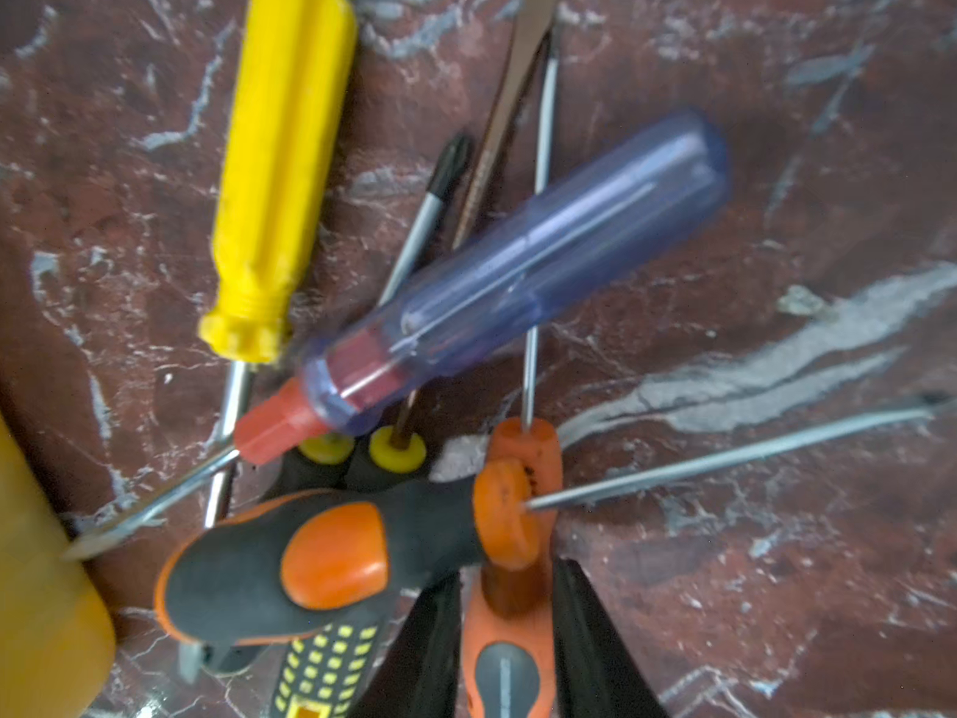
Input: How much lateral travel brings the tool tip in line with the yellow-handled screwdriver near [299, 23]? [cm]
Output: In the left-right direction, the yellow-handled screwdriver near [299, 23] is displaced from the claw by 3.7 centimetres left.
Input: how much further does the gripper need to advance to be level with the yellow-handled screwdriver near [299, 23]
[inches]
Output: The forward distance from the fingertips along the gripper's pointing direction to the yellow-handled screwdriver near [299, 23] is 1.0 inches.
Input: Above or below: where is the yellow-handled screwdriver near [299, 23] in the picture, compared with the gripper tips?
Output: The yellow-handled screwdriver near [299, 23] appears above the gripper tips in the picture.
